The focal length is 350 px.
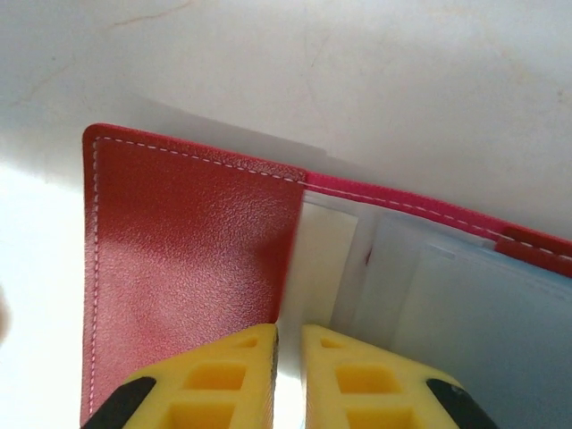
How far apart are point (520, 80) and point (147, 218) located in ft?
0.302

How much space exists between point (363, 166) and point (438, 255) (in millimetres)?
25

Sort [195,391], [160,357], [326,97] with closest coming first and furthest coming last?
[195,391] < [326,97] < [160,357]

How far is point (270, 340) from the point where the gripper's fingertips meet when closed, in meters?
0.016

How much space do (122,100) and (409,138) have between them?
0.257ft

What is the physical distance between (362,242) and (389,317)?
0.018m

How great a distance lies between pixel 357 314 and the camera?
8.3cm

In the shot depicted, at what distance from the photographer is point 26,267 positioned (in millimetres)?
128

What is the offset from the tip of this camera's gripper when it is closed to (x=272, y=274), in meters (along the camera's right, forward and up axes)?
(-0.004, -0.006, 0.019)

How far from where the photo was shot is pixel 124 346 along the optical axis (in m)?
0.108

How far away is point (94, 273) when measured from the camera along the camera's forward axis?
0.350 feet

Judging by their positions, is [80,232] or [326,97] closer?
[326,97]

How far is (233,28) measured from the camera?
0.084 m

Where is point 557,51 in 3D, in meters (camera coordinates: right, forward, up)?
(0.051, 0.065, 0.031)

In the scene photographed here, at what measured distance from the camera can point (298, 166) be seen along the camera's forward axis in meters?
0.086

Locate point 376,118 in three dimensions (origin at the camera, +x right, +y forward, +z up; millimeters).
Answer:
(21, 78, 21)

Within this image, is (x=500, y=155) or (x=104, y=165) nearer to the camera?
(x=500, y=155)

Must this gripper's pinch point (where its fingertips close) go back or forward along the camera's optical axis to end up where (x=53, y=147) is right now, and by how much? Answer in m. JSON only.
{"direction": "forward", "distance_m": 0.018}

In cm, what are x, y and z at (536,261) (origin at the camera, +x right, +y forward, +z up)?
(4.9, 6.8, -0.9)

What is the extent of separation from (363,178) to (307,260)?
0.93 inches

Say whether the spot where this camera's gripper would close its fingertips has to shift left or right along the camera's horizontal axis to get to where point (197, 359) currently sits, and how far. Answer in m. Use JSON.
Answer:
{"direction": "left", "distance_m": 0.019}

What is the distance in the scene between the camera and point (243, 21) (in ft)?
0.273

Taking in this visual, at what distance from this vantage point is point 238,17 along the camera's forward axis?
8.4cm

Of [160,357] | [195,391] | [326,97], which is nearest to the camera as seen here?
[195,391]

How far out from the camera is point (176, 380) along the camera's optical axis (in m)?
0.063

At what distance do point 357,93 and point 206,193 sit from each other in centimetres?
4.4
